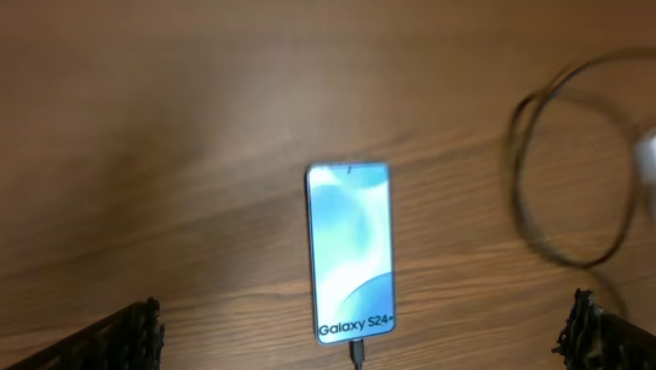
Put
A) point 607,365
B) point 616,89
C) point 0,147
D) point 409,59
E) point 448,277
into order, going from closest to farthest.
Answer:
point 607,365
point 0,147
point 409,59
point 448,277
point 616,89

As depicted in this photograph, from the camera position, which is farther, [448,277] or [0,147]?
[448,277]

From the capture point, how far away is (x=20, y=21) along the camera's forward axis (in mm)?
287

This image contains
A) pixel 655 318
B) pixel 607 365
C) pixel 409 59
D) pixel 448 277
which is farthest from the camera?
pixel 655 318

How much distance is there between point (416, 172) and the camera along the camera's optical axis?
1.215ft

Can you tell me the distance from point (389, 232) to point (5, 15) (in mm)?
328

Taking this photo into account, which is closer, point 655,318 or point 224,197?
point 224,197

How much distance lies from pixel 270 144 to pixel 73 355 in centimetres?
27.3

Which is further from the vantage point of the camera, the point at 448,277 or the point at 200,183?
the point at 448,277

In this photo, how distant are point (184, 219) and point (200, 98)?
0.10 m

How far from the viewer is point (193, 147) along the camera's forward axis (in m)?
0.32

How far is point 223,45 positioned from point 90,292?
8.44 inches

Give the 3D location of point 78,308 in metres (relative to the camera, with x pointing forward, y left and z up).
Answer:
(0.305, 0.186, -0.092)

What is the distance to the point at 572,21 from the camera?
0.41m

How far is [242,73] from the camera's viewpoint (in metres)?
0.33

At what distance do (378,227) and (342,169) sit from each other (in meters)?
0.06

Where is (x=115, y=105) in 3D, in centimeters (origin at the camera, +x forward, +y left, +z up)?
(30.4, 15.8, 5.9)

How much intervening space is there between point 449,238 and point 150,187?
0.27 metres

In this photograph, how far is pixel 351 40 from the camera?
0.35m

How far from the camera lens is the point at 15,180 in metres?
0.29

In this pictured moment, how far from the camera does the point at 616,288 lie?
0.45 meters

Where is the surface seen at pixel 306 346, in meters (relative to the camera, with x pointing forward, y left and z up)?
(0.353, 0.019, -0.143)

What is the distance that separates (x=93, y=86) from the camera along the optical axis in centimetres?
30.0
